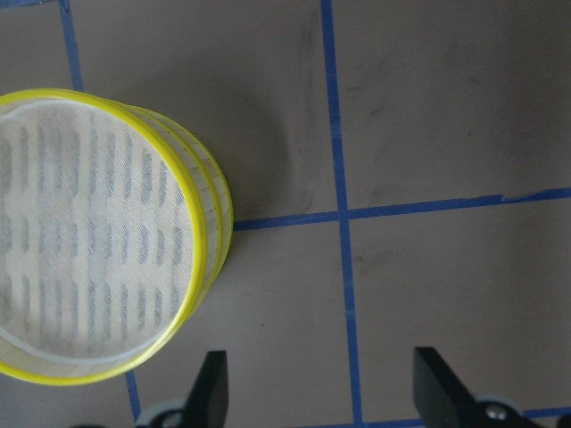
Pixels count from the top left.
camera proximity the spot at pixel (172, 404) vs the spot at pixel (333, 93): the spot at pixel (333, 93)
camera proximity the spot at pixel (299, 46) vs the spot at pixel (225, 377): the spot at pixel (225, 377)
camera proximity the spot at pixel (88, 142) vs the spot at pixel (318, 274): the spot at pixel (88, 142)
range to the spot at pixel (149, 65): 389 mm
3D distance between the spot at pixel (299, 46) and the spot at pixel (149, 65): 142 mm
